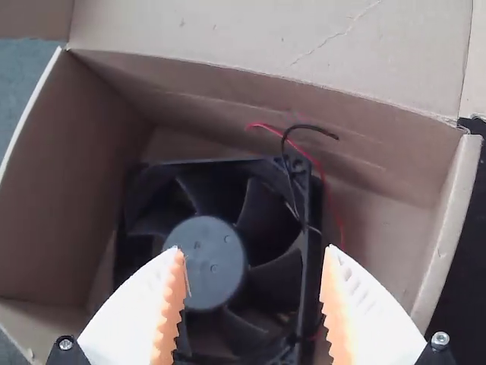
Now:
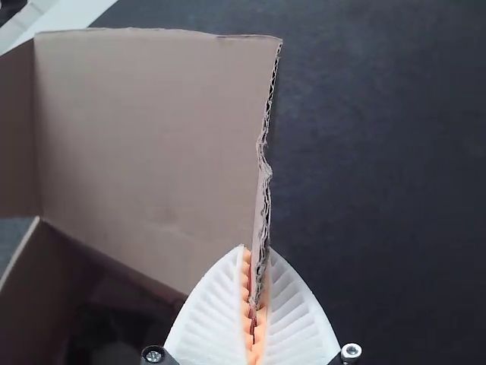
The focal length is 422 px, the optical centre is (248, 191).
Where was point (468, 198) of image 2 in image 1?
out of view
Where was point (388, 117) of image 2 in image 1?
out of view
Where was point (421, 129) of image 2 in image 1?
out of view
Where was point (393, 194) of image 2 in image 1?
out of view
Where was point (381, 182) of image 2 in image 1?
out of view
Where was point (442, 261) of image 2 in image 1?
out of view
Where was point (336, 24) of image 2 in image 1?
out of view
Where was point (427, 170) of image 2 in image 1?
out of view
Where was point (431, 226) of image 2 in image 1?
out of view
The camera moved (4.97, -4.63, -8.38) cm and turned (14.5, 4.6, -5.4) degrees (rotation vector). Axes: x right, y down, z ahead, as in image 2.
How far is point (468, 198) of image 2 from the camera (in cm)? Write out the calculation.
Same point in image 1: out of view, so can't triangulate
Depth by eye ≈ 30.0 cm
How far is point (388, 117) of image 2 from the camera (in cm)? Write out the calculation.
Same point in image 1: out of view, so can't triangulate
Depth by eye ≈ 36.9 cm
